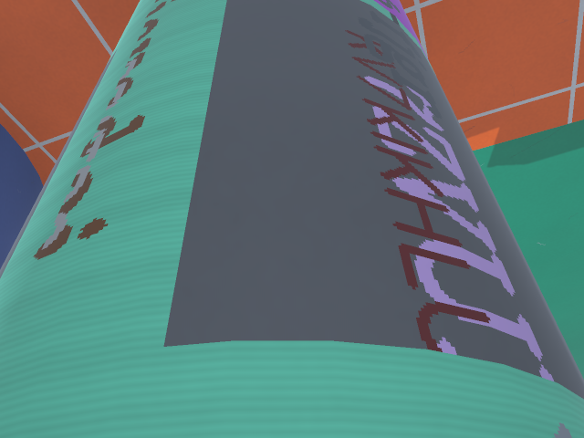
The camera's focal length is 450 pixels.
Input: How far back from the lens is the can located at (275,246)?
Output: 2.4 cm.
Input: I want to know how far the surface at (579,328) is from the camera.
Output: 21.3 cm.
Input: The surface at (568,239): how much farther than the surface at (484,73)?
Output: 5.0 cm.
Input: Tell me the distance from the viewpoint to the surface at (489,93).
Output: 11.8 cm.
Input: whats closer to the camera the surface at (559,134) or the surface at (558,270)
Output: The surface at (559,134).
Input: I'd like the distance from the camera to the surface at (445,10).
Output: 10.2 cm.
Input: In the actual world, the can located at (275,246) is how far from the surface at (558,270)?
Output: 18.8 cm.
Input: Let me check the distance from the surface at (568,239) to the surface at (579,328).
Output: 7.5 cm.
